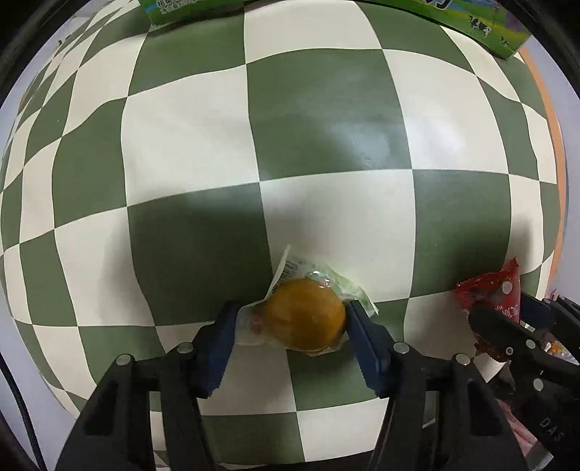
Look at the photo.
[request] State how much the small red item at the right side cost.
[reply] Can't tell from the photo
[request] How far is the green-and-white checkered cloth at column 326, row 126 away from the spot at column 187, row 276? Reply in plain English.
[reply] Around 10.1 centimetres.
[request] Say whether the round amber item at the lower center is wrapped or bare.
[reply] Wrapped in clear plastic
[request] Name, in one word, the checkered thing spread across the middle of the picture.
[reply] Cloth
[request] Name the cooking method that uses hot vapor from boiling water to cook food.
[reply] Steaming
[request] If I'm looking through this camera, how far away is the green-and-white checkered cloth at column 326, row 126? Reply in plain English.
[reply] I'd say 9.2 centimetres.
